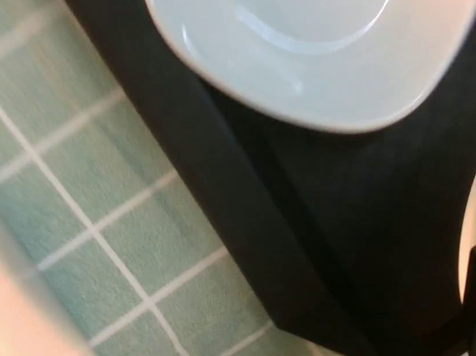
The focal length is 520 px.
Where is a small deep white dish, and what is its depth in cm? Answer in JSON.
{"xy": [319, 25], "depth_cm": 21.3}
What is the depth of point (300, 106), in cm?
19.9
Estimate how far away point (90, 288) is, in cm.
21.9
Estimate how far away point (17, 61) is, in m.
0.205
